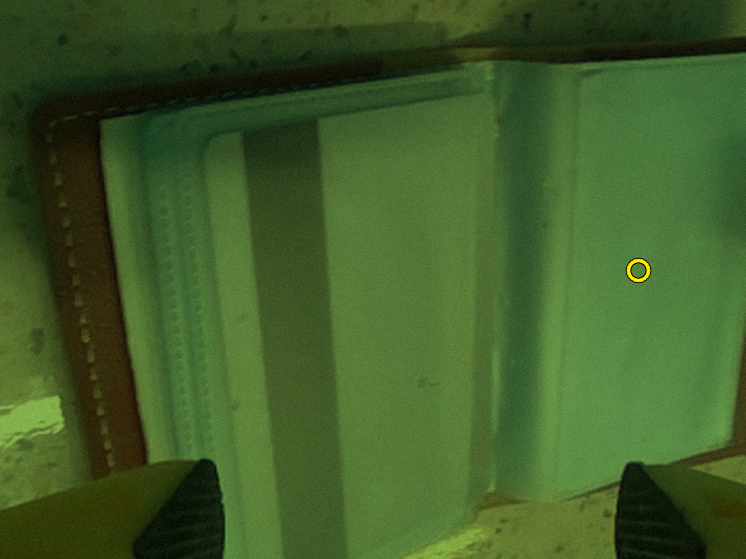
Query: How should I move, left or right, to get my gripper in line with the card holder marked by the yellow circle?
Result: Looks like right.
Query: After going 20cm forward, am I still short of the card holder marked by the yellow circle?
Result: no
